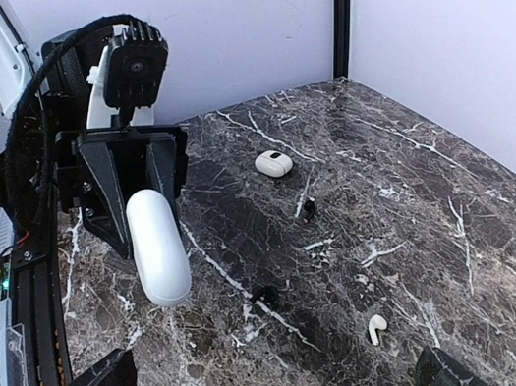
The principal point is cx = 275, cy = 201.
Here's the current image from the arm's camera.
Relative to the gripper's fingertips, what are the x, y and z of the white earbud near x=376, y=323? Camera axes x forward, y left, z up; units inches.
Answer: [8.3, -3.9, -2.6]
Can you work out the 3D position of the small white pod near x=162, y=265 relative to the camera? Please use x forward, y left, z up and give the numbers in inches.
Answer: [6.0, 2.1, -1.2]
